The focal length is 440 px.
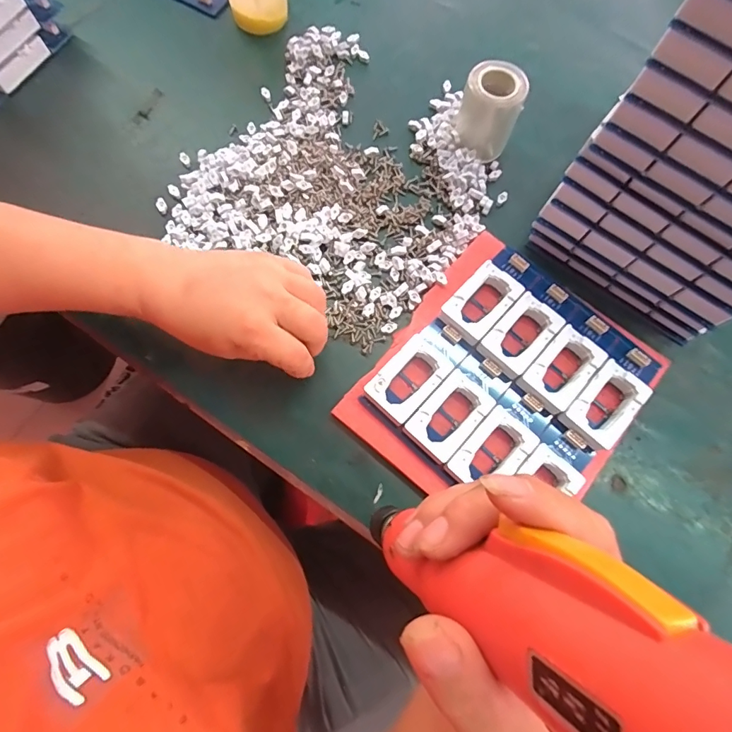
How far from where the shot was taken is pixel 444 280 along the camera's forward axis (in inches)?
14.62

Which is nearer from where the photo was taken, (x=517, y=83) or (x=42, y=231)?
(x=42, y=231)

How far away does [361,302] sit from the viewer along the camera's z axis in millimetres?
369

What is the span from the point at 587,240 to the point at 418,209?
0.145 meters

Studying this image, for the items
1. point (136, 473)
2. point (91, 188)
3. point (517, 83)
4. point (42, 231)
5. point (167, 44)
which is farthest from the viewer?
point (167, 44)

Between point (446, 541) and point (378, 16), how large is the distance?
0.547 m

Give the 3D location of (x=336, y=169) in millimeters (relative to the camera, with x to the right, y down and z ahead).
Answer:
(-27, -183, 407)

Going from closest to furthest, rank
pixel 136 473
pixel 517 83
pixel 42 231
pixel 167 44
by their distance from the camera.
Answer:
pixel 42 231, pixel 136 473, pixel 517 83, pixel 167 44

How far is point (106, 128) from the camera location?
1.373ft

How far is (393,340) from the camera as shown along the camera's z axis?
36.4 cm

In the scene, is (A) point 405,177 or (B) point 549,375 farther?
(A) point 405,177

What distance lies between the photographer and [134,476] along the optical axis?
1.082 feet

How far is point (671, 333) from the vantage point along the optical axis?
1.256ft

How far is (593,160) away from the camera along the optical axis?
0.998ft

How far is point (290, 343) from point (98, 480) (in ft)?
0.544

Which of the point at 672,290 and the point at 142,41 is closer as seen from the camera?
the point at 672,290

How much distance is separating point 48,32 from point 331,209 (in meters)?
0.356

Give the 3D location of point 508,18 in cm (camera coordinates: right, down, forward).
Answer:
(15.2, -37.1, 46.8)

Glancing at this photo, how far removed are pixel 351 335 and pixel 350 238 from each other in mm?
90

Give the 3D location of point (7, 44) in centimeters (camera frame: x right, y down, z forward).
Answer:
(-33.5, -30.1, 41.0)

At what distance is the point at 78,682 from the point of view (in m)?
0.213

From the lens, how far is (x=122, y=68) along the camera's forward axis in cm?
45.0

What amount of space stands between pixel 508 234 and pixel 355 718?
46.5 cm
